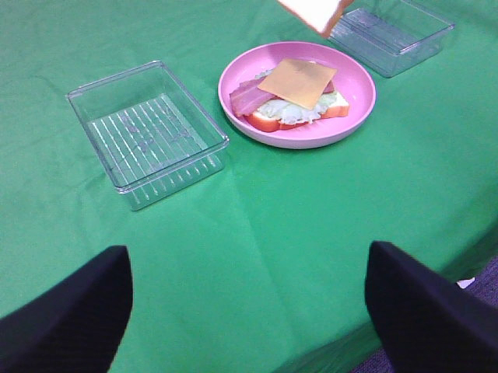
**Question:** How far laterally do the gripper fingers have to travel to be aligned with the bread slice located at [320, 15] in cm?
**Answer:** right by 8.3

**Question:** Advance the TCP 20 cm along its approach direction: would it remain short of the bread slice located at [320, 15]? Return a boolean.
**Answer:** true

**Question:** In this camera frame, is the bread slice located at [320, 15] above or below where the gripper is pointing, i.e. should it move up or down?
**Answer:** up

